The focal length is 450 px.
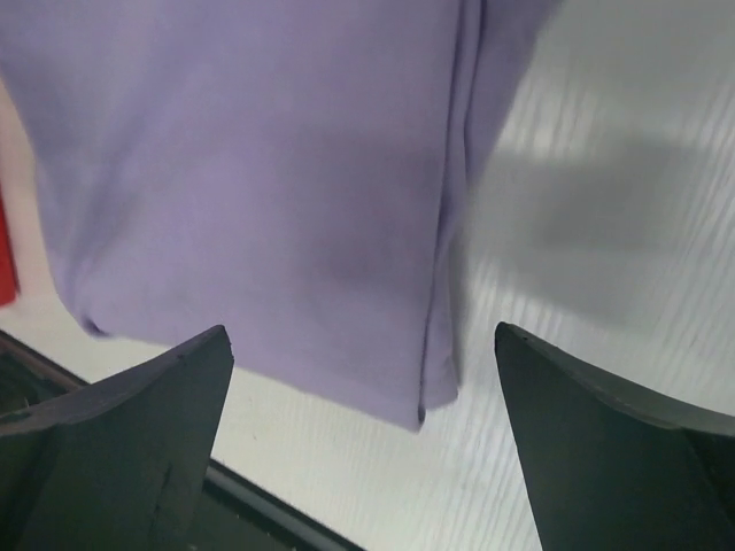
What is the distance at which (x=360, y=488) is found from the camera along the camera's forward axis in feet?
0.878

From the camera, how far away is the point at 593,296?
18.1 centimetres

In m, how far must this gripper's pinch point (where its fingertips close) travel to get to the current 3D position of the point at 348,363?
0.077

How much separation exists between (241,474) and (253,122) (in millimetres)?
237

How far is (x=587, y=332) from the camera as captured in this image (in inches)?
7.32

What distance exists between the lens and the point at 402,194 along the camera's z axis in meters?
0.184

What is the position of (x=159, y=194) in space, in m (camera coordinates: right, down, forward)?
(-0.109, -0.046, 0.234)

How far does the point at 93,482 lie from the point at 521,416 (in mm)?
103

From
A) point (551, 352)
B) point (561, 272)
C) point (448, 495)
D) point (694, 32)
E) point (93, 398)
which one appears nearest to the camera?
point (93, 398)

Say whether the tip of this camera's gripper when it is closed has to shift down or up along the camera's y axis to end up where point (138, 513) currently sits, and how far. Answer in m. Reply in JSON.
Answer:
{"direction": "down", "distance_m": 0.028}

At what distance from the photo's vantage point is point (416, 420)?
224 mm

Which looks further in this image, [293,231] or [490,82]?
[293,231]

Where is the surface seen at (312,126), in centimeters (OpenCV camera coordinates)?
(-2.3, -6.6, 19.0)

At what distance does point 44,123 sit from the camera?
25.4 cm

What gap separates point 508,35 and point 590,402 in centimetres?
13.2

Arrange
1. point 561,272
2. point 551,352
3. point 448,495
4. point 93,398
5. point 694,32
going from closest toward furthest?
1. point 93,398
2. point 551,352
3. point 694,32
4. point 561,272
5. point 448,495

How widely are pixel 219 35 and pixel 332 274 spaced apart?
0.385 ft

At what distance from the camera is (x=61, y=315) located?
0.349 m

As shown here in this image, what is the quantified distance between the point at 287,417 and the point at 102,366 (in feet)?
0.566

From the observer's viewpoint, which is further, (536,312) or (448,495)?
(448,495)

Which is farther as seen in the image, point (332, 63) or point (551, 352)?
point (332, 63)

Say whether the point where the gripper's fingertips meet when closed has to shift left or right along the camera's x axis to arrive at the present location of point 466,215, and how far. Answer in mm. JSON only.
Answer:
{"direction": "right", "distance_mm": 44}

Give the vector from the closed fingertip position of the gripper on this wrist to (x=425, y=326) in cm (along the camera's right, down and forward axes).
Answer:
(2.7, 0.2, 4.9)

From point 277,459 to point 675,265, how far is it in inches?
9.72

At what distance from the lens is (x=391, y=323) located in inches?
8.05

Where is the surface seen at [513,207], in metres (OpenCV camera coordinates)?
(0.060, -0.031, 0.183)

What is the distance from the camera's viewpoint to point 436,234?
0.183 meters
